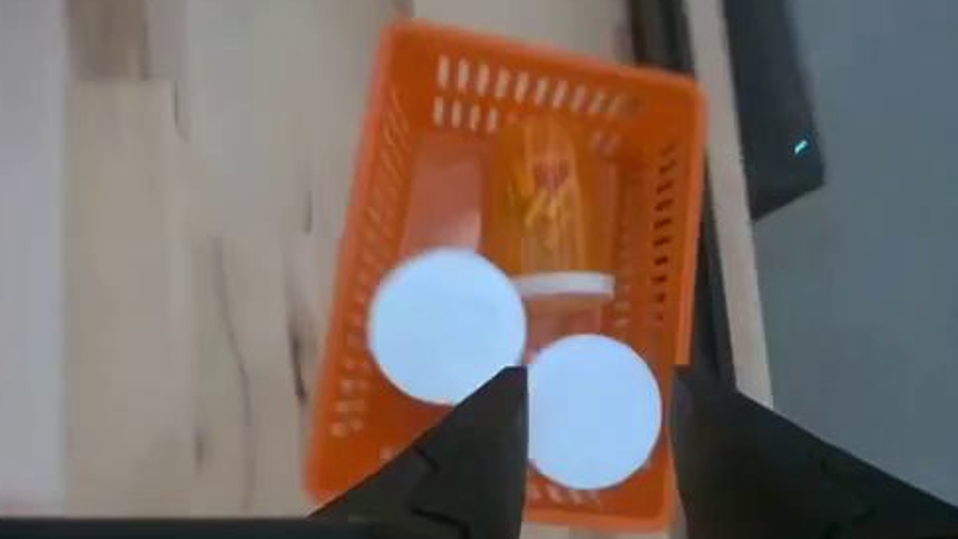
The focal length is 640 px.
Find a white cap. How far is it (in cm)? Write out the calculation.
Location: (447, 325)
Endpoints: (379, 367), (508, 280)
Apparent size = √((508 − 379)² + (367 − 280)²) = 156 px
Actual size ≈ 4.5 cm
Depth = focal length × actual size ÷ apparent size = 640 × 4.5 ÷ 156 = 18.5 cm
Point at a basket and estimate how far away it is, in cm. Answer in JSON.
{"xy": [461, 81], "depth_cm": 22.9}
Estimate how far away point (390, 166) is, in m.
0.221
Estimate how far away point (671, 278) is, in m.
0.223
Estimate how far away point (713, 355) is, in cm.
26.4
